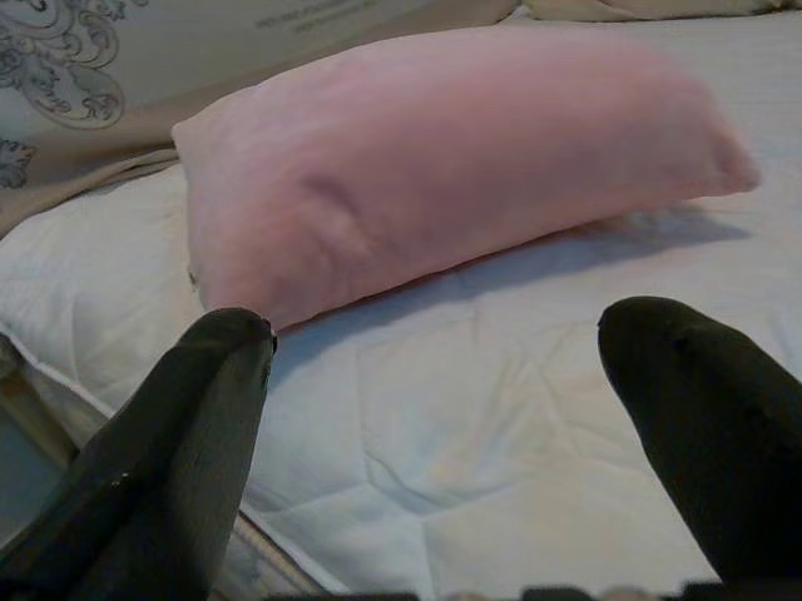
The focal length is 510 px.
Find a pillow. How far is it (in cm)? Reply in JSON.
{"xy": [394, 162], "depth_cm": 29.4}
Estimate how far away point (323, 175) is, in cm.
29.2
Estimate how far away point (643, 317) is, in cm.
9.0
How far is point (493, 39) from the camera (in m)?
0.324
